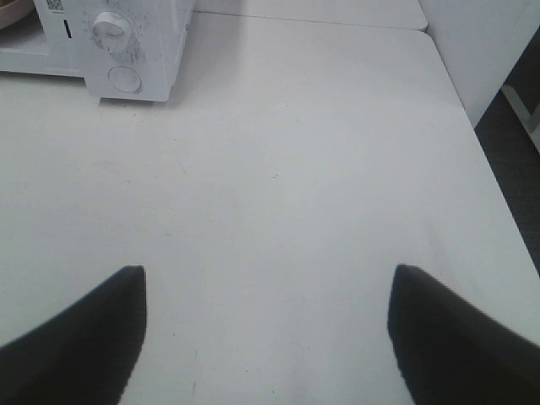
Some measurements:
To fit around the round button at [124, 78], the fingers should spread 4 centimetres.
